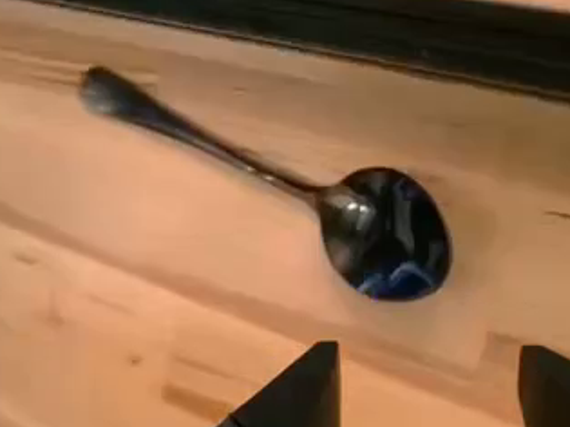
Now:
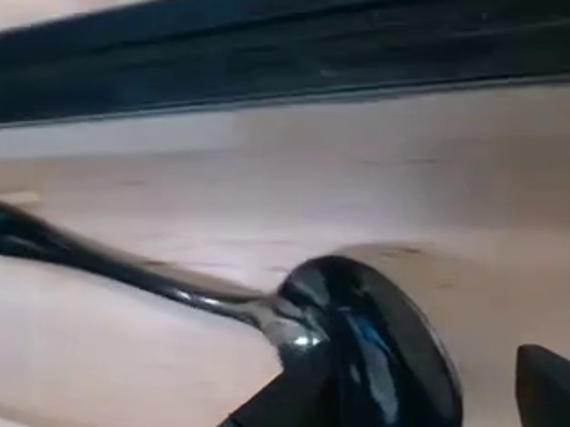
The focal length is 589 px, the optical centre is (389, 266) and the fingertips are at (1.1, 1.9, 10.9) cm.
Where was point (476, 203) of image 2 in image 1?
[482, 157]
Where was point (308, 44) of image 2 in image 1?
[412, 34]
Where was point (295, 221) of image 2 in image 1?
[360, 142]
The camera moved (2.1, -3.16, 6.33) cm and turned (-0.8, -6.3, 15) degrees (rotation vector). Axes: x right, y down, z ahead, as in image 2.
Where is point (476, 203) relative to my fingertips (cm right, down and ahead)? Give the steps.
In image 1: (482, 157)
Lens distortion: small
Without the rotation = (482, 157) rotated by (0.8, 6.3, -15) degrees = (516, 117)
Shift in y = 117 - 203 = -86 px
Pixels from centre = 117 - 266 = -149 px
Depth = (focal length * move down - pixels from centre * move ahead) / shift = (589 * (-3.16) - (-149) * 6.33) / (-86) = (-1861.24 - (-943.17)) / (-86) = -918.07 / (-86) = 10.7 cm
Right of the camera = (x - centre x) * depth / focal length = (476 - 389) * 10.7 / 589 = 1.6 cm
Down from the camera = (y - centre y) * depth / focal length = (203 - 266) * 10.7 / 589 = -1.1 cm
Offset = (right, down, depth) - fingertips = (1.6, -1.1, 10.7) - (1.1, 1.9, 10.9) = (0.5, -3.0, -0.2) cm
If I closed now, would that point be between the fingertips? no
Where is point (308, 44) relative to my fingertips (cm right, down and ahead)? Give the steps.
In image 1: (412, 34)
Lens distortion: small
Without the rotation = (412, 34) rotated by (0.8, 6.3, -15) degrees = (414, 17)
Shift in x = 414 - 308 = 106 px
Pixels from centre = 414 - 389 = 25 px
Depth = (focal length * move right - pixels from centre * move ahead) / shift = (589 * 2.1 - 25 * 6.33) / 106 = (1236.9 - 158.25) / 106 = 1078.65 / 106 = 10.2 cm
Right of the camera = (x - centre x) * depth / focal length = (308 - 389) * 10.2 / 589 = -1.4 cm
Down from the camera = (y - centre y) * depth / focal length = (44 - 266) * 10.2 / 589 = -3.8 cm
Offset = (right, down, depth) - fingertips = (-1.4, -3.8, 10.2) - (1.1, 1.9, 10.9) = (-2.5, -5.7, -0.7) cm
If I closed now, would that point be between the fingertips? no
